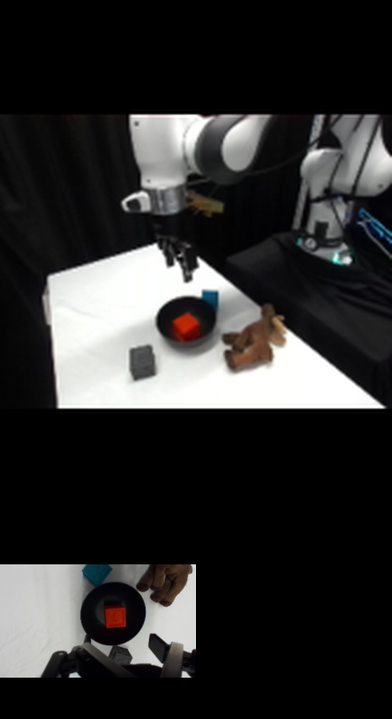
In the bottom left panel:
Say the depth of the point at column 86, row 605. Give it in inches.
Its depth is about 12.0 inches.
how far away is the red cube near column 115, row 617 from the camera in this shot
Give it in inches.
Estimated at 12.0 inches.
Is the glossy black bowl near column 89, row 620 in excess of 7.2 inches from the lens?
Yep
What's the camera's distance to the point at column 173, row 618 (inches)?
Maybe 14.5 inches.
